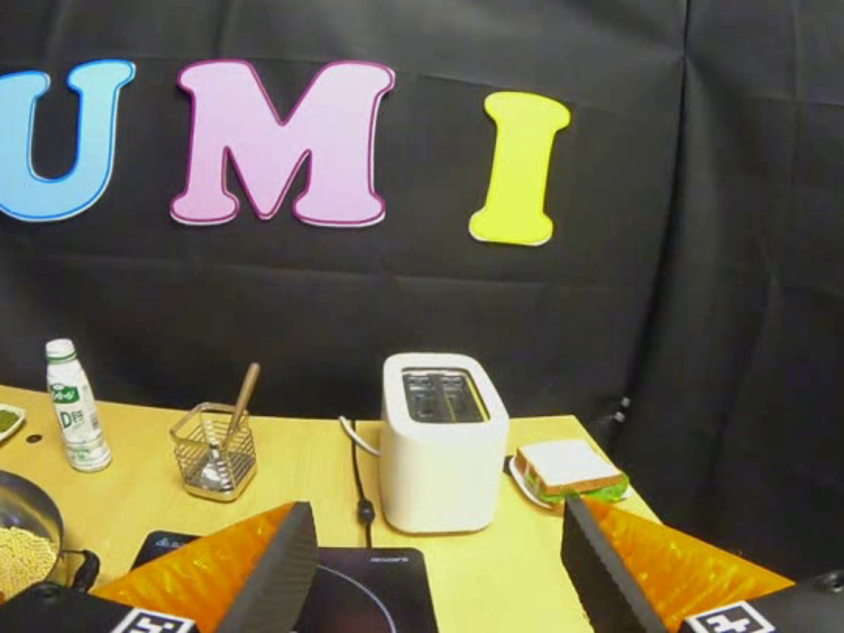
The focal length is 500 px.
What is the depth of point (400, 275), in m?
0.891
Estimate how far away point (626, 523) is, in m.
0.118
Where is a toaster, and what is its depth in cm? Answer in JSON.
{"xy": [445, 427], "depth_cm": 47.6}
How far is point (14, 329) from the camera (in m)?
0.715
